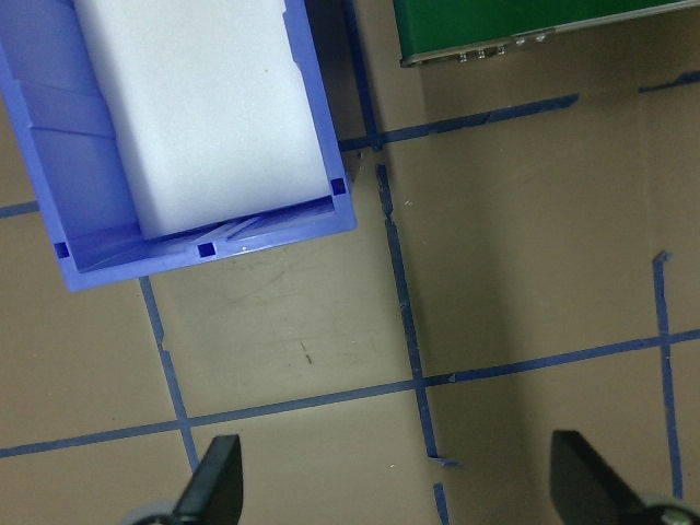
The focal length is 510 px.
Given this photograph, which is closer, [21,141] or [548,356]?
[21,141]

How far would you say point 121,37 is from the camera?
41.9 centimetres

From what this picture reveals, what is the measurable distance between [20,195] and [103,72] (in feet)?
0.474

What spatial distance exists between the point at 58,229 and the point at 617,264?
0.467 meters

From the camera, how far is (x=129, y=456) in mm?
528

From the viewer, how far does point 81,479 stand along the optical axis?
21.07 inches

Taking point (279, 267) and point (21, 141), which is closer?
point (21, 141)

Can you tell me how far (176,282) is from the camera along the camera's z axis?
48.4cm

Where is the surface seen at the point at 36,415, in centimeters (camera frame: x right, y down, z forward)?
(-32.7, 15.7, 51.9)

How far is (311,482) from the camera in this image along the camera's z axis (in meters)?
0.530

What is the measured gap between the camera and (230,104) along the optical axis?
1.406 feet

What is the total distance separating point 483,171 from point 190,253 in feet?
0.867

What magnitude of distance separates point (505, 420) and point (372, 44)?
0.380 meters

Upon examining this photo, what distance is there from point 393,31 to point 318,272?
0.730 feet

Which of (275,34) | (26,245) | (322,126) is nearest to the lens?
(322,126)

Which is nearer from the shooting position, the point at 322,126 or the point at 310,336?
the point at 322,126

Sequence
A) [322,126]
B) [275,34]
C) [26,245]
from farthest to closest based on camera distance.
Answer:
[26,245] → [275,34] → [322,126]

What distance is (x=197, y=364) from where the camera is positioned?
0.503m

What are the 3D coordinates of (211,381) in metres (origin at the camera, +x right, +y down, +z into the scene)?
(-0.143, 0.118, 0.507)

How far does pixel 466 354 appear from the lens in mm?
494

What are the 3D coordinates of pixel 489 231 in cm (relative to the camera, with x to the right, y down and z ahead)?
(12.5, -2.9, 46.7)

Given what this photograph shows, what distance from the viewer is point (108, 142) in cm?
42.7

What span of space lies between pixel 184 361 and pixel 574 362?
0.384m
